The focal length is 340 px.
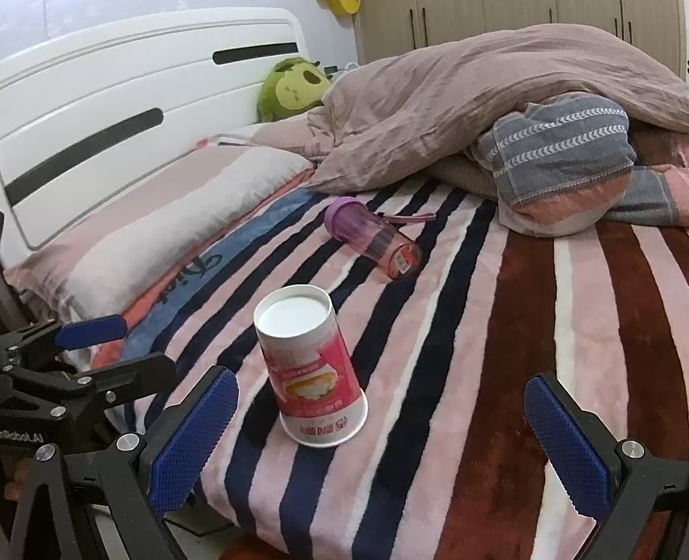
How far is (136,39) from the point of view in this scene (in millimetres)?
682

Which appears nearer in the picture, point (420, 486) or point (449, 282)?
point (420, 486)

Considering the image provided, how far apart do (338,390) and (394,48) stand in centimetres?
221.8

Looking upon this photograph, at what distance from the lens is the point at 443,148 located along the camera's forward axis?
58.6 cm

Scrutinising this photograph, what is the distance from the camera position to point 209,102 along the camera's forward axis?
0.972 metres

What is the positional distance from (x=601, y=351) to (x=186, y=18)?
4.395ft

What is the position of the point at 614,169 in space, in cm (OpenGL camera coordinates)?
(37.1, 15.5, -34.8)

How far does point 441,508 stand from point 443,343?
168mm

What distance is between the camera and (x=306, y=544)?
23.9cm

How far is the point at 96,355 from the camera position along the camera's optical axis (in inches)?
14.52

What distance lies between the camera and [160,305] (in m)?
0.470

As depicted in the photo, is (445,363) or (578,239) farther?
(578,239)

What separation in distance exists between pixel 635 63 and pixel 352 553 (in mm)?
937

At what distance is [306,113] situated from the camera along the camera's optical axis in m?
1.205

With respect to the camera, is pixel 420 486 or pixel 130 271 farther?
pixel 130 271

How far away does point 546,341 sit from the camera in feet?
0.977

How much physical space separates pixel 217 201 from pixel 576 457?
2.124 feet

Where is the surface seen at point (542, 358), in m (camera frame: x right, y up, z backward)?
(0.188, -0.076, -0.283)

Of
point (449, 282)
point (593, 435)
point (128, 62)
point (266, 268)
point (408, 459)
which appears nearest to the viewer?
point (593, 435)

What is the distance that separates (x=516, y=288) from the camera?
1.213ft

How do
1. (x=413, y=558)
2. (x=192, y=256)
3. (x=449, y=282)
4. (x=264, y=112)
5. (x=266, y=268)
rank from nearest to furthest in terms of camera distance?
(x=413, y=558)
(x=449, y=282)
(x=266, y=268)
(x=192, y=256)
(x=264, y=112)

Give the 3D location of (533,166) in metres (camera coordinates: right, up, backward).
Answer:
(0.274, 0.167, -0.427)

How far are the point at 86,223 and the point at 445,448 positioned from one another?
2.520ft
